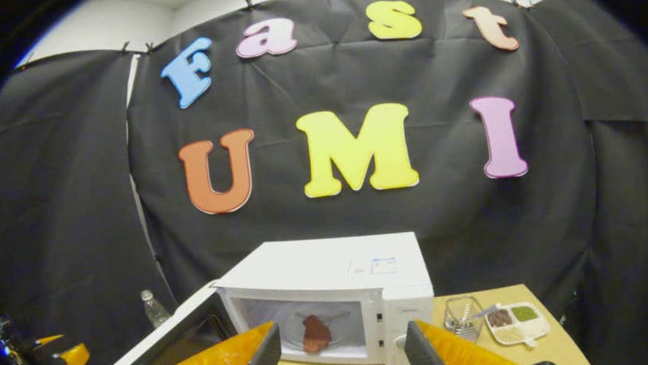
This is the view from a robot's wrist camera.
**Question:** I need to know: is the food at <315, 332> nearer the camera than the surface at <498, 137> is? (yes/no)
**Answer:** Yes

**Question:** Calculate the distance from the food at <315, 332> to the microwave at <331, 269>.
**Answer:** That's roughly 0.209 m.

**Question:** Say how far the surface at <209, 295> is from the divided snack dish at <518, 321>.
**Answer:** It's about 0.713 m.

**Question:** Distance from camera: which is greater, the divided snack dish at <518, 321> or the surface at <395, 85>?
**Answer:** The surface at <395, 85>, I'd say.

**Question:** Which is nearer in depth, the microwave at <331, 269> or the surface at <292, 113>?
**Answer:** The microwave at <331, 269> is closer.

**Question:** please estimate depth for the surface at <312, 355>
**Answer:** About 0.436 m from the camera.

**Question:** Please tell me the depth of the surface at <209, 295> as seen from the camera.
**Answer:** About 0.393 m from the camera.

